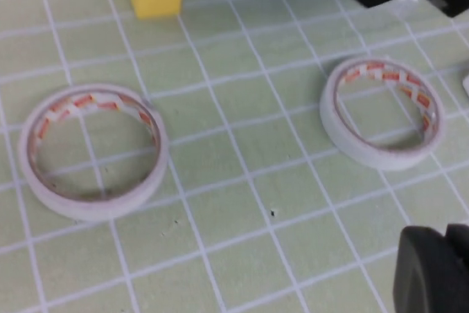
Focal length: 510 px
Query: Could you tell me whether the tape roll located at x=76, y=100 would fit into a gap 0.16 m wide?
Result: Yes.
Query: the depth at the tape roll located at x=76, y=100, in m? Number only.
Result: 0.374
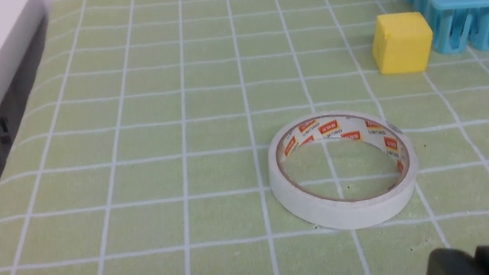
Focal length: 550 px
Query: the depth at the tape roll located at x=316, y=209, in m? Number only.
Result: 0.337
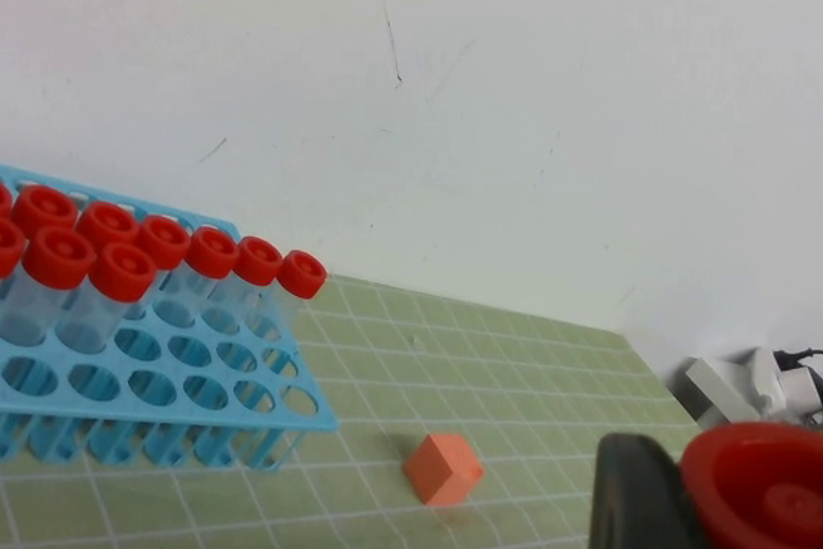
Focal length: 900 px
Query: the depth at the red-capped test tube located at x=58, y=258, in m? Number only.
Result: 0.454
